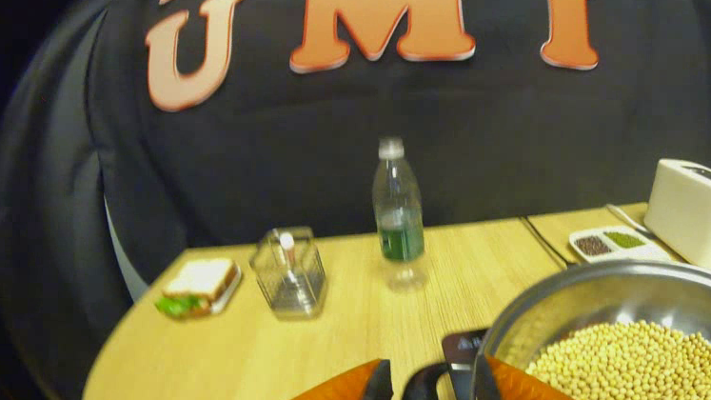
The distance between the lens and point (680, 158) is 517 mm.
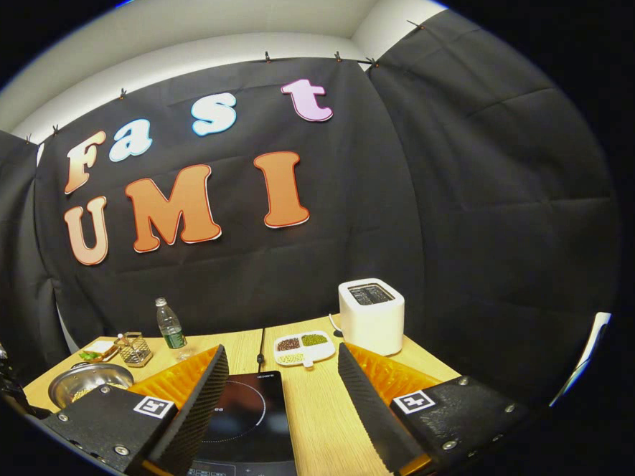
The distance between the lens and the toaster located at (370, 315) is 453 mm.
